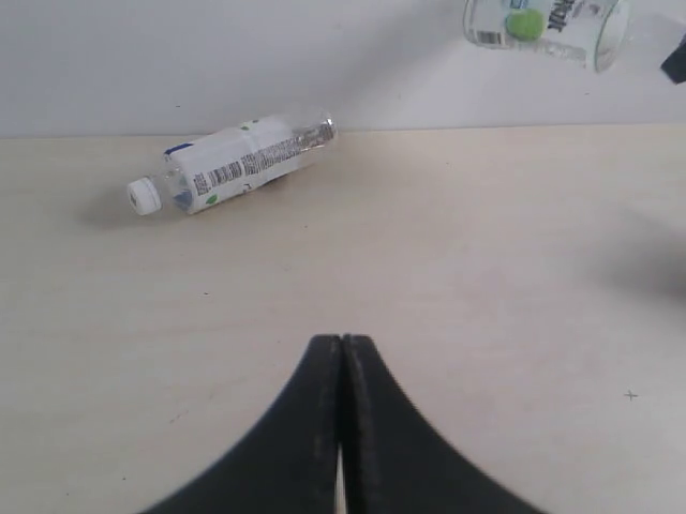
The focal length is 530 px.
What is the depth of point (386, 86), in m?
0.62
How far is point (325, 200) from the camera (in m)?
0.53
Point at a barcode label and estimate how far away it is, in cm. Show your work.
Position in the image: (229, 171)
Endpoints: (210, 179), (240, 168)
Size in pixels = sqrt((240 - 210)**2 + (179 - 168)**2) = 32 px
True size ~ 3.0 cm
Distance = focal length * true size / size in pixels = 530 * 3.0 / 32 = 49.7 cm
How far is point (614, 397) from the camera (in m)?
0.39
